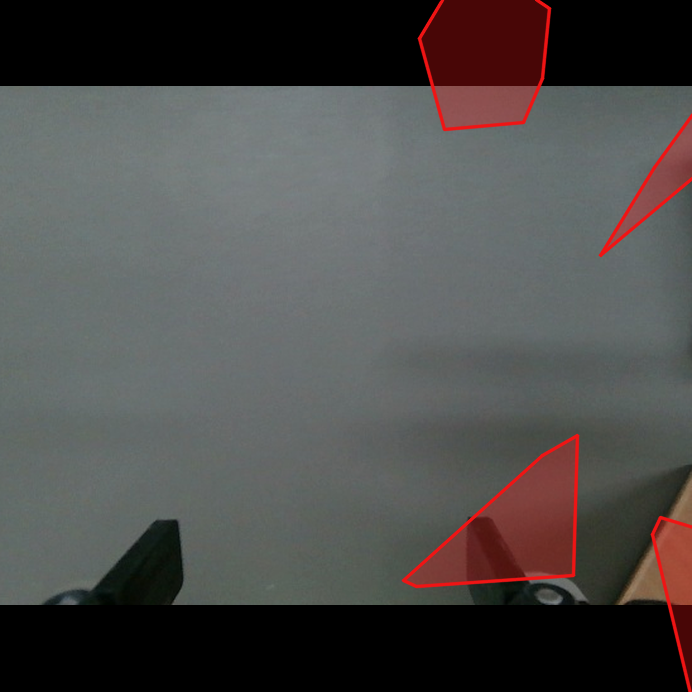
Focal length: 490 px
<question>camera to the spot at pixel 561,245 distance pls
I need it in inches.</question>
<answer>around 18.3 inches</answer>
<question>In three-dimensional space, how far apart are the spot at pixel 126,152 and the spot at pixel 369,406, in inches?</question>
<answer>around 13.9 inches</answer>
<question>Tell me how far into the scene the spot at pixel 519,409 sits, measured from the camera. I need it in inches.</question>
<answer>around 19.7 inches</answer>
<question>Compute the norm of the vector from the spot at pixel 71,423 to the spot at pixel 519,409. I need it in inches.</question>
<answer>around 19.8 inches</answer>
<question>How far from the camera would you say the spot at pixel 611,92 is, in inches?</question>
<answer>around 17.0 inches</answer>
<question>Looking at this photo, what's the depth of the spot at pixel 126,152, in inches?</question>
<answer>around 19.4 inches</answer>
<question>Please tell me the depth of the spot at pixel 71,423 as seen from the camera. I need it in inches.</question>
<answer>around 22.3 inches</answer>
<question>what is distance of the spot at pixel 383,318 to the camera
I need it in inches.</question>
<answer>around 19.6 inches</answer>
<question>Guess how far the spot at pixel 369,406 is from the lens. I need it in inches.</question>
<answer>around 20.5 inches</answer>
